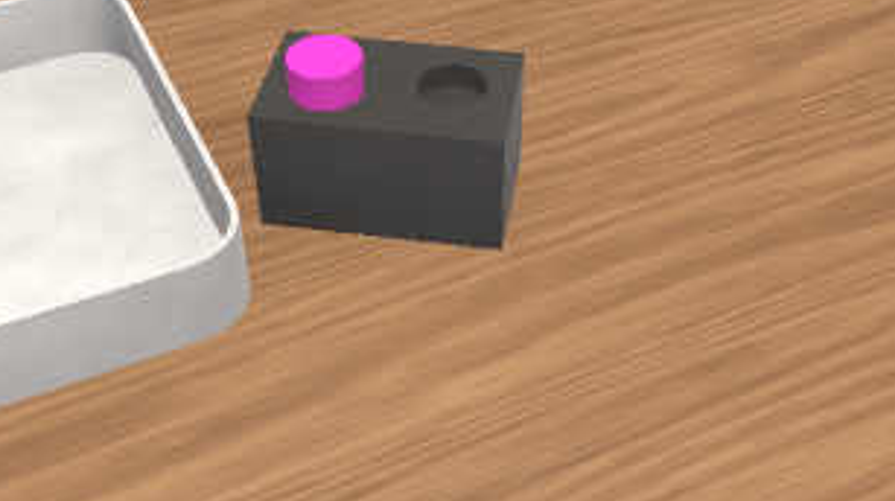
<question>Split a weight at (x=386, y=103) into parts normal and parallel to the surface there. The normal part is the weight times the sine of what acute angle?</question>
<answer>Approximately 90 degrees</answer>
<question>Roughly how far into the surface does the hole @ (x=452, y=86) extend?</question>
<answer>Approximately 0.9 cm</answer>
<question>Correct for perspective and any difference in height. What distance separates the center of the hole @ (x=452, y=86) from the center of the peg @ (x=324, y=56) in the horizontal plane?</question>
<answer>Approximately 4.0 cm</answer>
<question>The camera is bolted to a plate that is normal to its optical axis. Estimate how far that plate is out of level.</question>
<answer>Approximately 47 degrees</answer>
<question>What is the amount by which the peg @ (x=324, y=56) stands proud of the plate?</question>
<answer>Approximately 1.2 cm</answer>
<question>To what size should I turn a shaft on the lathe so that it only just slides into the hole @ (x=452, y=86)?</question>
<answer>Approximately 2.4 cm</answer>
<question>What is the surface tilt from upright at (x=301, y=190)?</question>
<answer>Approximately 0 degrees</answer>
